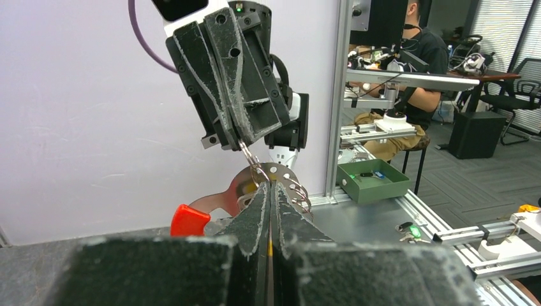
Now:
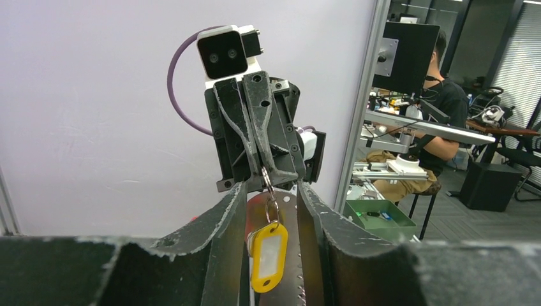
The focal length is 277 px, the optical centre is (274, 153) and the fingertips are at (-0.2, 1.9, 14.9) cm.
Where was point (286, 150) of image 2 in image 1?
[266, 98]
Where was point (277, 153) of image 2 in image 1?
[257, 107]
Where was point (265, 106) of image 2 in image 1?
[235, 56]
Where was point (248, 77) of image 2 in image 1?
[210, 18]
